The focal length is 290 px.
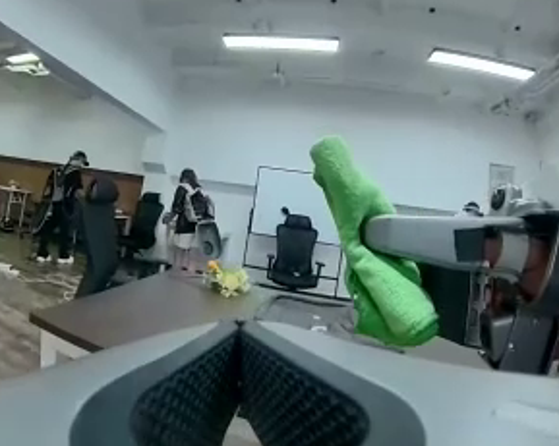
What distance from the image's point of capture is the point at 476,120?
379.7 cm

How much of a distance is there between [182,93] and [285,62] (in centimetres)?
166.7

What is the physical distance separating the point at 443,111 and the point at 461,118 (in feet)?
0.94

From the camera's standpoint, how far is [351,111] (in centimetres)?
392.5

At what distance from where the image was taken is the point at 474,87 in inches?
136.13

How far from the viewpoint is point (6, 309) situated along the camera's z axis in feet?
5.41

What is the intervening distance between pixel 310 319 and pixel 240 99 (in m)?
3.87

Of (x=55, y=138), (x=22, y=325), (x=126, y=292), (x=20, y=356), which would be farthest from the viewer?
(x=55, y=138)

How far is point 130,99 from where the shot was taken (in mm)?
2970

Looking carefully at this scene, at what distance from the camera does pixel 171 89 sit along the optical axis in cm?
383.3

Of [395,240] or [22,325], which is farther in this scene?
[22,325]

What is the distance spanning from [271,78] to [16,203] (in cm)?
517.7

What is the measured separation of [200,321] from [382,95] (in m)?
4.12

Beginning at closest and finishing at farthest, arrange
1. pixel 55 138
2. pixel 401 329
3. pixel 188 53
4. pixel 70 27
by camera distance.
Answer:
1. pixel 401 329
2. pixel 70 27
3. pixel 188 53
4. pixel 55 138

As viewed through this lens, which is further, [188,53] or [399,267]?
[188,53]

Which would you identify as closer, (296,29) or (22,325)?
(22,325)

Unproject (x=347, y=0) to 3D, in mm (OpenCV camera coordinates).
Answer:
(787, -2287, 2543)

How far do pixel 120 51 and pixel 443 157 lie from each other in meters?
4.35

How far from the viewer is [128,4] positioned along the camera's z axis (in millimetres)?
2420

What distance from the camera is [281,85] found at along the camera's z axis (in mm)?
3991

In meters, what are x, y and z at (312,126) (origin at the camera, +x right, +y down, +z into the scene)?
(0.484, -1.347, 3.969)

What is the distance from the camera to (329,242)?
373.0cm

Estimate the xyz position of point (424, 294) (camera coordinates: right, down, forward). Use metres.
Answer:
(0.094, 0.047, 0.184)
